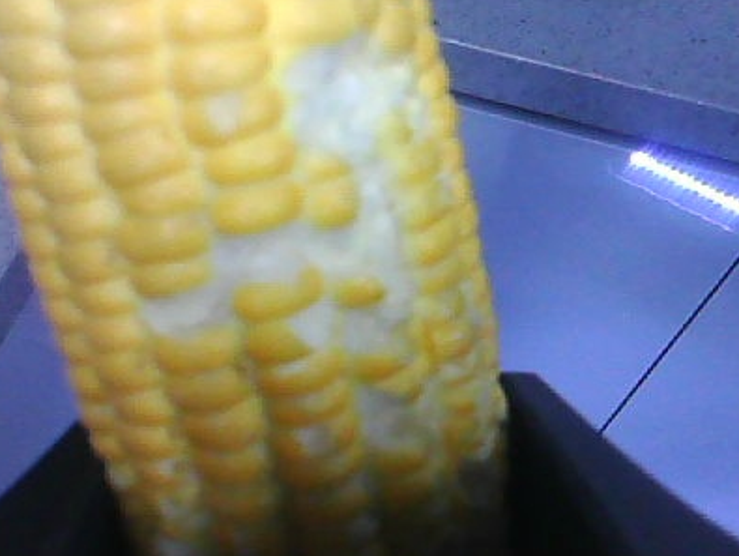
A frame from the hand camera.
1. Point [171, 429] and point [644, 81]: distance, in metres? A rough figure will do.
Close to 0.51 m.
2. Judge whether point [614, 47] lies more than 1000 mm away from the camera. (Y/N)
N
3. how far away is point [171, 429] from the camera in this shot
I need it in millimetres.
It's 86 mm away.
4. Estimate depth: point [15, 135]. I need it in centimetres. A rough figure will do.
Maybe 8 cm.
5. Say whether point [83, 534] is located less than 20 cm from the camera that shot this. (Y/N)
Y
